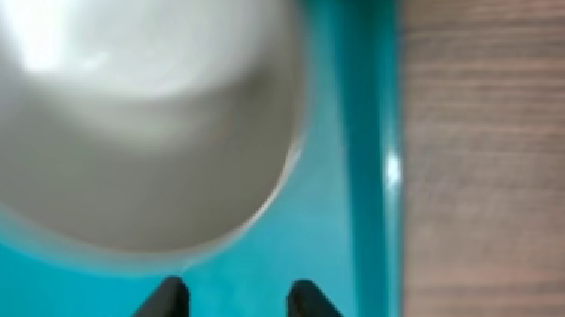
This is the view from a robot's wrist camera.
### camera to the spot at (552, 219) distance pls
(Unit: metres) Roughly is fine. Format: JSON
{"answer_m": 0.16}

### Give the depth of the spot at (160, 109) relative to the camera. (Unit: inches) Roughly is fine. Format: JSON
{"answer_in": 6}

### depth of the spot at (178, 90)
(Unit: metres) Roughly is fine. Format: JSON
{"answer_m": 0.16}

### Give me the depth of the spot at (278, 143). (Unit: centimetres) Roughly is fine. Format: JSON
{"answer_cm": 16}

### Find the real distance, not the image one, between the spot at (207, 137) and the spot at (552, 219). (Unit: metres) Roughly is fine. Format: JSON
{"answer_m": 0.11}

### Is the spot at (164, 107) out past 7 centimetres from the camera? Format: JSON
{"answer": true}

